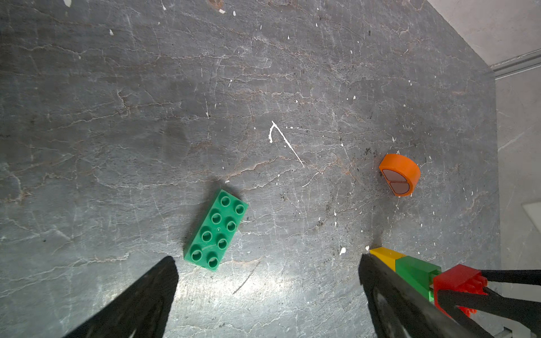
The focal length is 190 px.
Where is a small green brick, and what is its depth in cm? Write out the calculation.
Location: (215, 234)
Edge pixels: (202, 223), (231, 239)
Size in the image = √((231 - 202)² + (239 - 223)²) = 33 px
Real size ≈ 3.1 cm
Depth = focal length · real size / size in the image = 190 · 3.1 / 33 = 17.8 cm
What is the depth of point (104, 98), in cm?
15.9
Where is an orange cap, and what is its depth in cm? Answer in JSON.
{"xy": [401, 171], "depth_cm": 29.0}
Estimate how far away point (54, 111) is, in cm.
14.5
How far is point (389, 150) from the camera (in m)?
0.33
